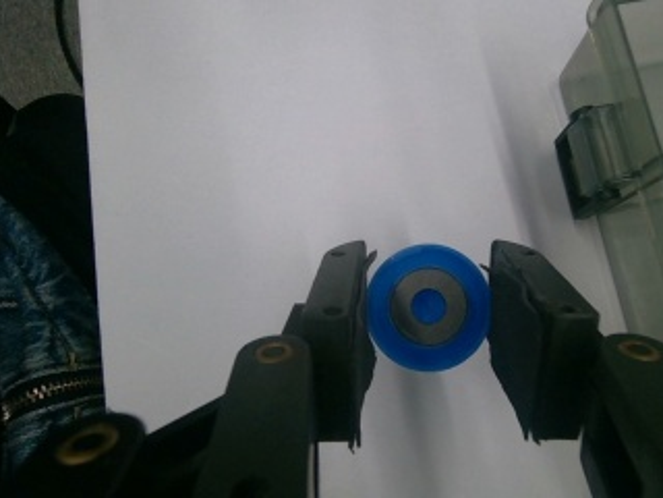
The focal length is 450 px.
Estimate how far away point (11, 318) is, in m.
0.198
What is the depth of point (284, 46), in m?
0.156
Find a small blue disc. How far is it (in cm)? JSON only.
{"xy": [427, 287], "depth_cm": 8.8}
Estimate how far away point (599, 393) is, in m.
0.065
